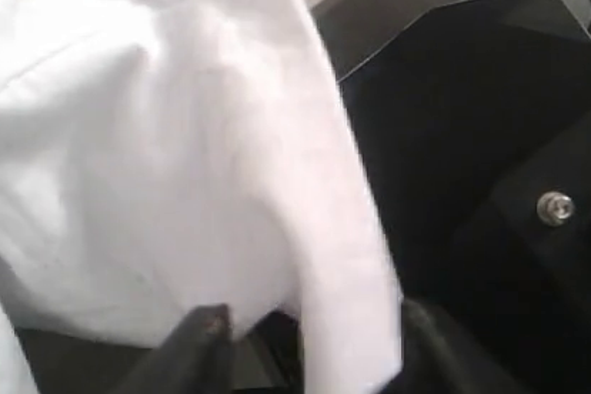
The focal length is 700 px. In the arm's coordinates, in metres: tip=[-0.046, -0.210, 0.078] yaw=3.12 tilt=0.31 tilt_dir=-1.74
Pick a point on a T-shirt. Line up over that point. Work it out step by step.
T-shirt: pixel (114, 116)
Where the gripper would land: (308, 298)
Offset right in the picture ≈ -0.053 m
Offset up in the picture ≈ 0.042 m
Picture right, in the arm's axes = (cos(yaw), sin(yaw)) = (cos(3.12), sin(3.12)) = (-1.000, 0.022)
Picture up, in the arm's axes = (-sin(yaw), cos(yaw)) = (-0.022, -1.000)
Move = offset right × picture right + offset up × picture up = -0.053 × (-1.000, 0.022) + 0.042 × (-0.022, -1.000) = (0.052, -0.043) m
New position = tip + move = (-0.046, -0.210) + (0.052, -0.043) = (0.006, -0.253) m
Length of the move = √(0.052² + (-0.043)²) = 0.067 m
Already lined up (within 0.02 m)? 0.067 ≥ 0.02, so no
